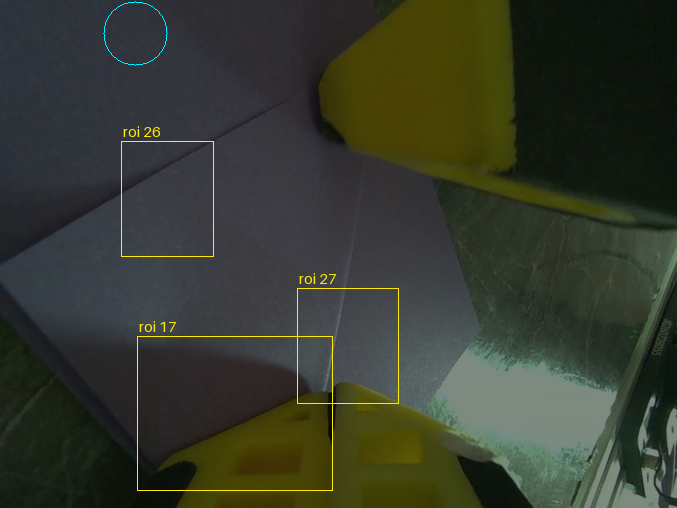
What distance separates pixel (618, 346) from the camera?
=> 25.8 cm.
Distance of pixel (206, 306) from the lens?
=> 7.3 cm.
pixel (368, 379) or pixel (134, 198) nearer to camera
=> Pixel (134, 198).
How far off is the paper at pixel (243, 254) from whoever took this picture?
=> 7.7 cm.
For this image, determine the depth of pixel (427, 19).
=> 6.6 cm.
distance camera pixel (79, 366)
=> 6.0 cm.
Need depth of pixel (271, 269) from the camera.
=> 8.2 cm.
